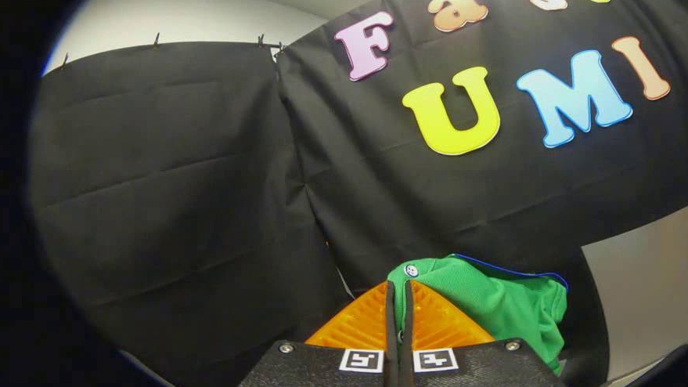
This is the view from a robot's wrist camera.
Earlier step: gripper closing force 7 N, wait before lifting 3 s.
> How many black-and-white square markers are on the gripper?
Two markers.
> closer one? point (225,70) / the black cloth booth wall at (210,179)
black cloth booth wall at (210,179)
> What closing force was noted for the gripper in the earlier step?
The noted closing force was 7 N.
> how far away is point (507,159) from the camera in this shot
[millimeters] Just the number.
703
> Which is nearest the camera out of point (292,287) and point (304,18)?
point (292,287)
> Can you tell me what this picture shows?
A gripper with orange fingers holds a piece of green fabric in front of black cloth hung with colourful cut-out letters.
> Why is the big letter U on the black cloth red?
The letter U isn't red; it's yellow.
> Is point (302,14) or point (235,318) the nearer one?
point (235,318)
